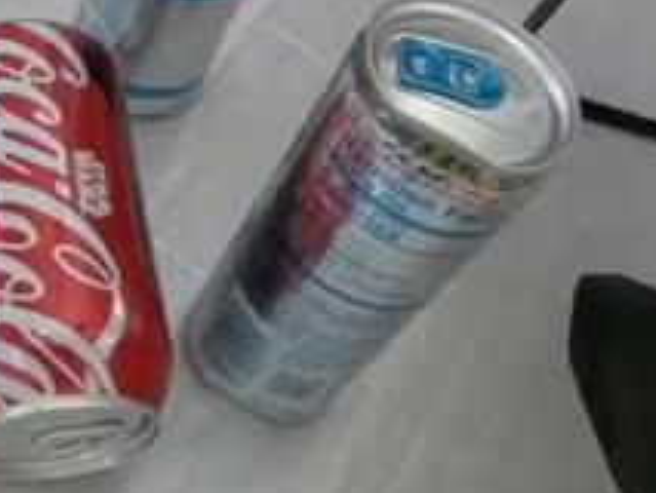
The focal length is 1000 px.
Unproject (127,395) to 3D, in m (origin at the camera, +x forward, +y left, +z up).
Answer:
(0.241, 0.049, -0.036)

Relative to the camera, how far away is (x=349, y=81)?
0.23m

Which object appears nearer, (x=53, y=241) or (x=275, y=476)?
(x=53, y=241)

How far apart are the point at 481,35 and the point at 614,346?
0.15m

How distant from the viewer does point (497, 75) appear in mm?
236

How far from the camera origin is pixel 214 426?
0.31m

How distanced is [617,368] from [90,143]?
186 mm

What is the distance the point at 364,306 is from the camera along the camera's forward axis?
10.33 inches

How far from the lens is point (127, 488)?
29.0 centimetres

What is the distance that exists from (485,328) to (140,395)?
0.537 ft

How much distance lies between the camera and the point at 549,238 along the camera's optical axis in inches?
16.16

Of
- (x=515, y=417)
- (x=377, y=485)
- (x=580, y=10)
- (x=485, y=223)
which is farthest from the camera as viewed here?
(x=580, y=10)

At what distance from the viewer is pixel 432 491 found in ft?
1.09

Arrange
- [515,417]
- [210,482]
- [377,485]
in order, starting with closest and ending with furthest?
[210,482] < [377,485] < [515,417]

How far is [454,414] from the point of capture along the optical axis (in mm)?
350

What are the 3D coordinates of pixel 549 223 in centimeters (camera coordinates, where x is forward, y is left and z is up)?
(41.5, -8.3, 1.0)

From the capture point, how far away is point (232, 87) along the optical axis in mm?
386

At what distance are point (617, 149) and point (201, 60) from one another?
7.77 inches

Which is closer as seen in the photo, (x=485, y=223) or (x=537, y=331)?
(x=485, y=223)

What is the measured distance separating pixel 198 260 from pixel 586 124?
0.20 meters

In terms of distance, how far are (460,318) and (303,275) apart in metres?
0.12

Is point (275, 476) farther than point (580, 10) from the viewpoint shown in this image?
No

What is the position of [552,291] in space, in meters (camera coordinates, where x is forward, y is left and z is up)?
(0.396, -0.080, -0.015)
